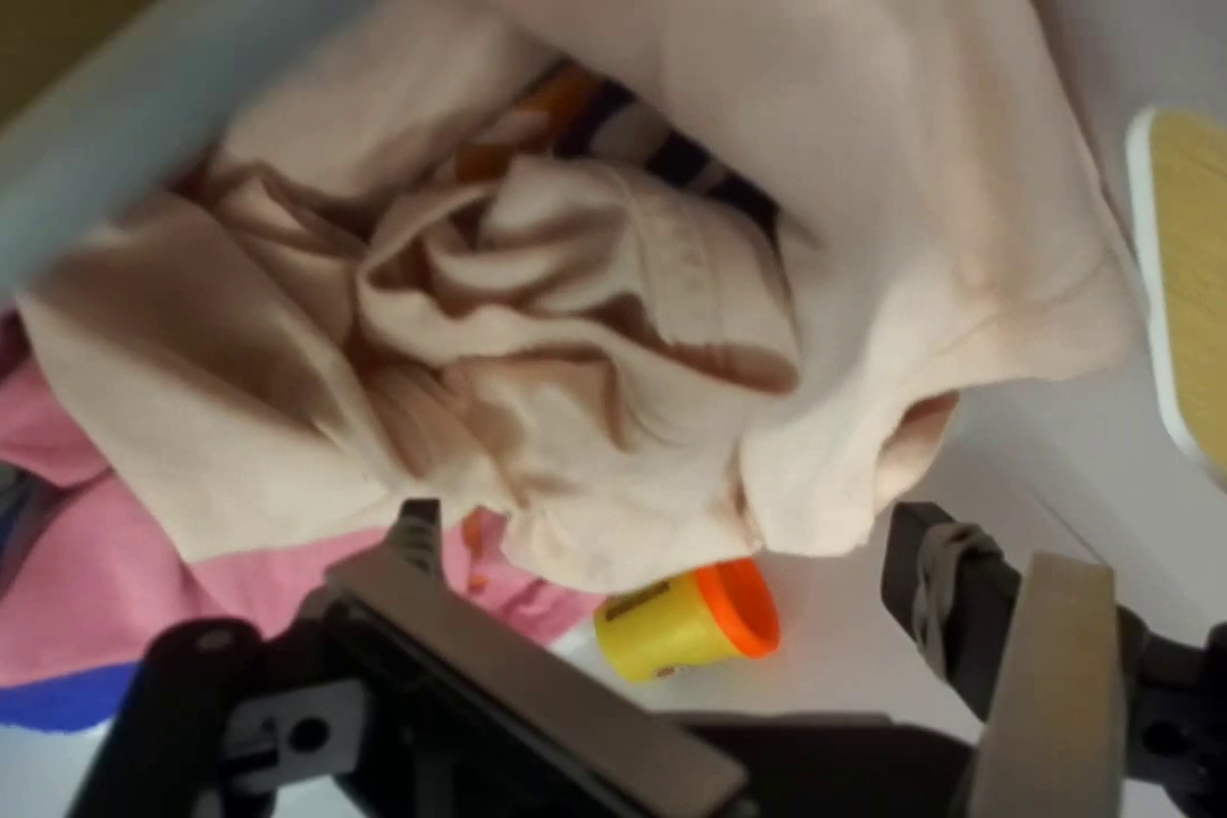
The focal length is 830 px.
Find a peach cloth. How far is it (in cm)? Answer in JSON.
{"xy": [559, 359], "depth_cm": 19.6}
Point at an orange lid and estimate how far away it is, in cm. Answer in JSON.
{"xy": [731, 583], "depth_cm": 30.4}
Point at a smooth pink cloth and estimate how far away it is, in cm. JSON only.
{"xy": [59, 611], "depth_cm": 21.6}
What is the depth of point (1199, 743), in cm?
11.2
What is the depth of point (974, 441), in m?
0.305
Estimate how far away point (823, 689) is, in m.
0.297
